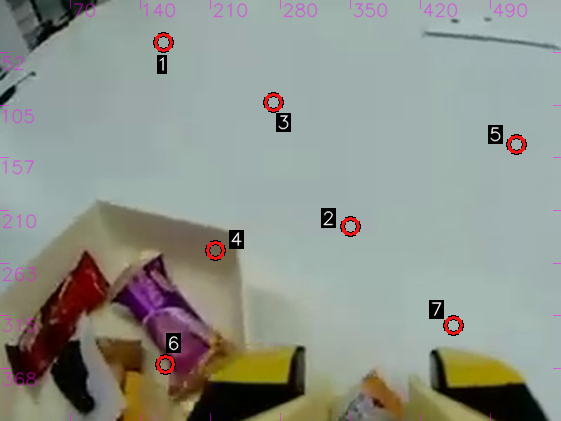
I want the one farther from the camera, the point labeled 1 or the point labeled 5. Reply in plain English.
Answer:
I think the point labeled 1.
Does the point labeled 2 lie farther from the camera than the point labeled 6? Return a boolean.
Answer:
true
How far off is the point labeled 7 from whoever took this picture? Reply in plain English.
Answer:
5.4 inches or so.
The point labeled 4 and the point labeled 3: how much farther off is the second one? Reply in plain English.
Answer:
Close to 4.6 inches.
